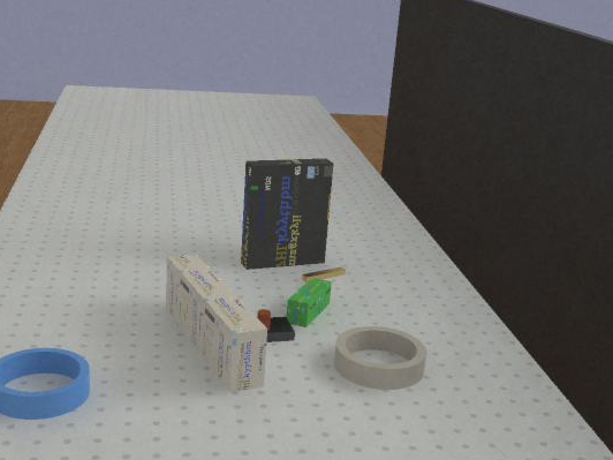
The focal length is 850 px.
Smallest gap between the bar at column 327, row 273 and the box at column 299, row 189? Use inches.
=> 1.3
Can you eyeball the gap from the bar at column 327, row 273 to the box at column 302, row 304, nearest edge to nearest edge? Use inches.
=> 2.1
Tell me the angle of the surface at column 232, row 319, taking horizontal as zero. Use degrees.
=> 1
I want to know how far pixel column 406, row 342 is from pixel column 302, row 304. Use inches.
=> 5.1
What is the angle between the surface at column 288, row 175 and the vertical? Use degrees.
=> 0
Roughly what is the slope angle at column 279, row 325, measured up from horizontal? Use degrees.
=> 0
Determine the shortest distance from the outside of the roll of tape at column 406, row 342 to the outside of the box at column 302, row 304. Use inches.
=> 2.5
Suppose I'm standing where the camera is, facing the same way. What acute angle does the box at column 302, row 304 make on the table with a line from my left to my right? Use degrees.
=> 68
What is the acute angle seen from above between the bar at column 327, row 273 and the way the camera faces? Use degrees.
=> 54
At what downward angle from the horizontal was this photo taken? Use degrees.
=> 20
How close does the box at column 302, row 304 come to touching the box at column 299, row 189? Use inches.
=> 4.2
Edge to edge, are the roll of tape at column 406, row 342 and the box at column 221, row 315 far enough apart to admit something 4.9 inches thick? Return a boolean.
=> False
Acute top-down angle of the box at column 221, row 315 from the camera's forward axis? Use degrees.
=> 28
